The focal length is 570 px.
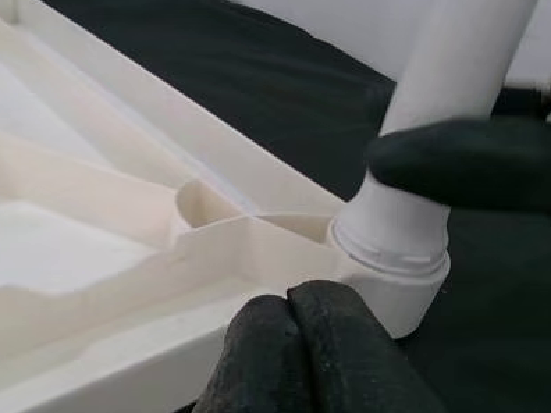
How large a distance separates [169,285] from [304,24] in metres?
0.67

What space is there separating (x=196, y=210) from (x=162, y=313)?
62mm

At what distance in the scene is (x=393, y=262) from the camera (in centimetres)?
21.6

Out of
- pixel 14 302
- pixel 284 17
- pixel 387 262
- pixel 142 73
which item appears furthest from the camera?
pixel 284 17

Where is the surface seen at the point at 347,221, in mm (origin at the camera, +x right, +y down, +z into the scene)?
(28, 6, 226)

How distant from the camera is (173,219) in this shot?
22.7 centimetres

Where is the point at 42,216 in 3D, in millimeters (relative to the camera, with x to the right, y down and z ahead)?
(-103, 4, 246)

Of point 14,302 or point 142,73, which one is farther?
point 142,73

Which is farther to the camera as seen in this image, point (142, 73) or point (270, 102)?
point (270, 102)

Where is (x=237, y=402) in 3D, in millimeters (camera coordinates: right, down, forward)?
(-4, 23, 63)

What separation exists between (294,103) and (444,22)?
0.32 meters

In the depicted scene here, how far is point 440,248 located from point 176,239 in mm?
104

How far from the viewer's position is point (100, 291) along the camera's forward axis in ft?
0.57

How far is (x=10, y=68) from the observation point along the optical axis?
383 millimetres

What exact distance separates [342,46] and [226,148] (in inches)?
19.95

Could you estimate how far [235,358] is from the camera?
0.07 m

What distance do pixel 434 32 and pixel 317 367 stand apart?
0.536 ft

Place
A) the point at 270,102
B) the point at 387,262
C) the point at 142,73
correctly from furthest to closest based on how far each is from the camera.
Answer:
1. the point at 270,102
2. the point at 142,73
3. the point at 387,262

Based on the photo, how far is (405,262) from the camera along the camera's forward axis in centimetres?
21.7

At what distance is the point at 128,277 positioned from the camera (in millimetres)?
181

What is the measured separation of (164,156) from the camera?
0.914 feet

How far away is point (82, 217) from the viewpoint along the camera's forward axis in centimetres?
24.4

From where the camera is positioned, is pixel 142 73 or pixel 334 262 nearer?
pixel 334 262
